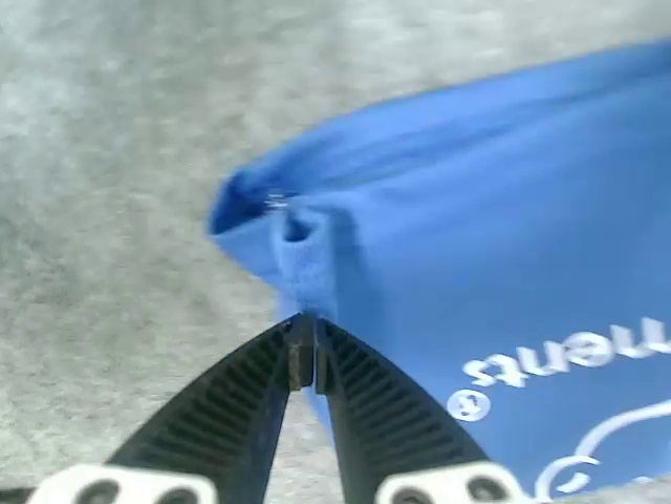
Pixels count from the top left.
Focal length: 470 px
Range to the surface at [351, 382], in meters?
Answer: 0.105
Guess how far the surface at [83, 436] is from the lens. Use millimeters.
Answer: 208
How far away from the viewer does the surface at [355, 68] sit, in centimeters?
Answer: 13.7
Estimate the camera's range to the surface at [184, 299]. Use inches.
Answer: 7.1
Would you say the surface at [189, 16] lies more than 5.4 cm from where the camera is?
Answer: Yes.
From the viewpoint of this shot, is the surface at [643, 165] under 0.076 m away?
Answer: No.
